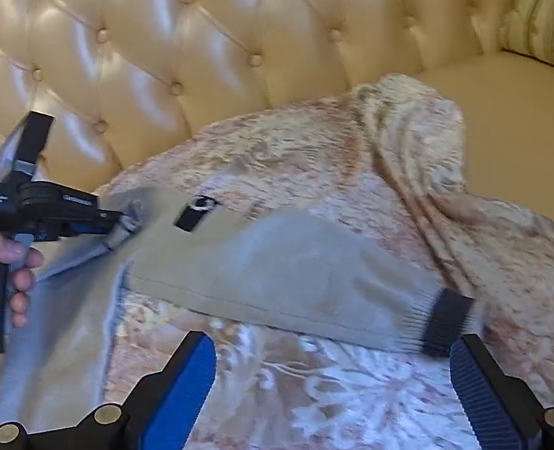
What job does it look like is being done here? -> It looks like a piece of clothing is being handled with grippers, perhaps to fold it or lay it out.
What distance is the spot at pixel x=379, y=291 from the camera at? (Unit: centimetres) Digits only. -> 27
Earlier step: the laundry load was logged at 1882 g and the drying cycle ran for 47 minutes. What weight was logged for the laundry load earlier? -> The laundry load was logged at 1882 g.
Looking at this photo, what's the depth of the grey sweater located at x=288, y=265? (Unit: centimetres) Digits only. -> 30
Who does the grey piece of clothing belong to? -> I can't tell from the photo who owns it.
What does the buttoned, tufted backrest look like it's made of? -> It looks like leather or an imitation of it.
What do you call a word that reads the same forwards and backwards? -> A palindrome
